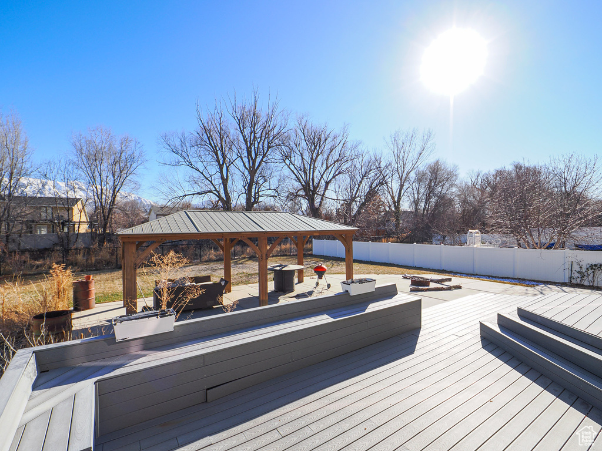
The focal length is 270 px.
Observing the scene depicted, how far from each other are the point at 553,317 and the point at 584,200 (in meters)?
11.9

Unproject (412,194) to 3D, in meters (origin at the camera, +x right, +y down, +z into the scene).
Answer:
(9.91, -2.73, 24.09)

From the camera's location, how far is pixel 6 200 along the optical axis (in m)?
13.4

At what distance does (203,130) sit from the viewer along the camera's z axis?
21.8m

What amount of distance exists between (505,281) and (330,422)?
31.9 ft

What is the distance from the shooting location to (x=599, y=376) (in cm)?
266

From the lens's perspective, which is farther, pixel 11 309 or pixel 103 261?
pixel 103 261

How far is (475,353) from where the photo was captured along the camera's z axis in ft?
12.0

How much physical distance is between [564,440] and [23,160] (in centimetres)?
2052

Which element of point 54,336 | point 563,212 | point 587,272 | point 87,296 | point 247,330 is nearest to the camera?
point 247,330

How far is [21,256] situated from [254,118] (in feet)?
54.7

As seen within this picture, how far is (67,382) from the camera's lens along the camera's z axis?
6.98 ft

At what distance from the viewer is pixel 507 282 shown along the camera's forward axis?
8922 millimetres

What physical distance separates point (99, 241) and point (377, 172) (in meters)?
21.2

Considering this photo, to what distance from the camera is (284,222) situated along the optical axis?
7.52m

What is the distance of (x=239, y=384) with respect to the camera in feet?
9.26

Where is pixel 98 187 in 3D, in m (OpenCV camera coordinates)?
(-13.70, -2.61, 18.42)

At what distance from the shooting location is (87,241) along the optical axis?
57.2ft

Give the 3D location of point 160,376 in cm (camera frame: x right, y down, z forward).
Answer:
(-124, 134, 240)

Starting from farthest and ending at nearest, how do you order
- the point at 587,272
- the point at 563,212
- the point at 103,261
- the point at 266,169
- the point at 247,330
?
1. the point at 266,169
2. the point at 103,261
3. the point at 563,212
4. the point at 587,272
5. the point at 247,330

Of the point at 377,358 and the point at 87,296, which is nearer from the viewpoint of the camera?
the point at 377,358

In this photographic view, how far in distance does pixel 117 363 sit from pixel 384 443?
2339 millimetres

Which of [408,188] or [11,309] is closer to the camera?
[11,309]
